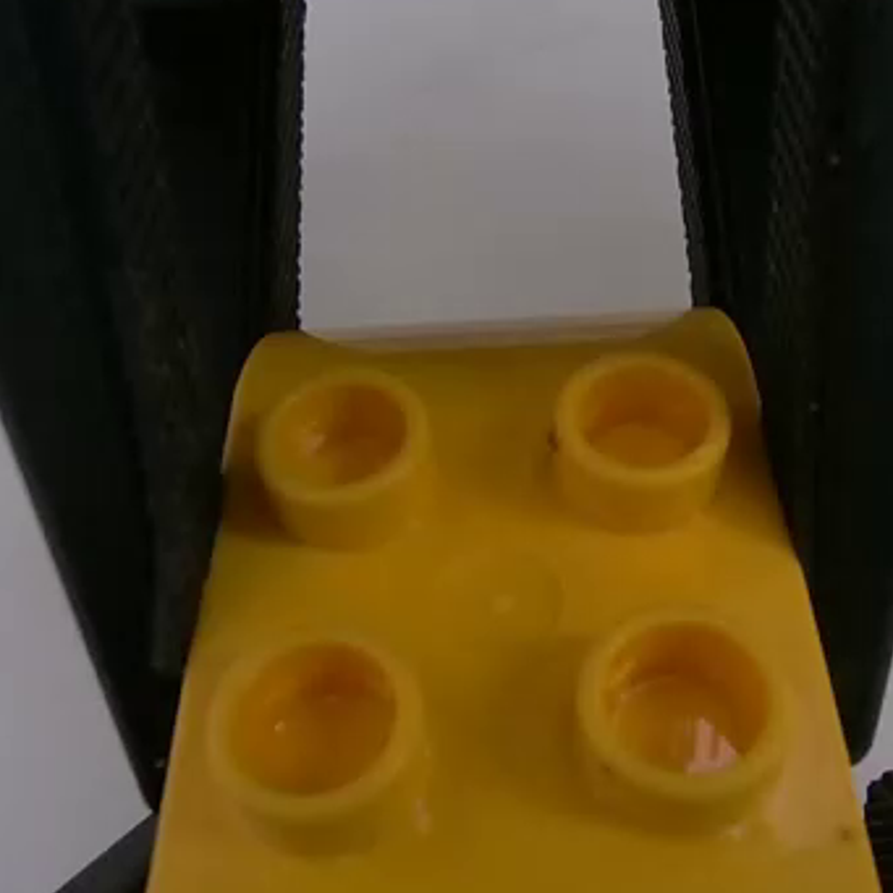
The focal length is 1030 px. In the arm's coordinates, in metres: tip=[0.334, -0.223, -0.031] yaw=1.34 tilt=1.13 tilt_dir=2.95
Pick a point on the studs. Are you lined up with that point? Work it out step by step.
Studs: pixel (640, 438)
Spot straight below the gripper: (543, 844)
Offset right in the picture ≈ 0.009 m
Offset up in the picture ≈ 0.005 m
Picture right, in the arm's axes = (cos(yaw), sin(yaw)) = (cos(1.34), sin(1.34)) = (0.229, 0.973)
Picture up, in the arm's axes = (-sin(yaw), cos(yaw)) = (-0.973, 0.229)
Move = offset right × picture right + offset up × picture up = 0.009 × (0.229, 0.973) + 0.005 × (-0.973, 0.229) = (-0.003, 0.010) m
New position = tip + move = (0.334, -0.223) + (-0.003, 0.010) = (0.331, -0.213) m
Distance to move = √((-0.003)² + 0.010²) = 0.010 m
Lined up (within 0.02 m)? 0.010 < 0.02, so yes
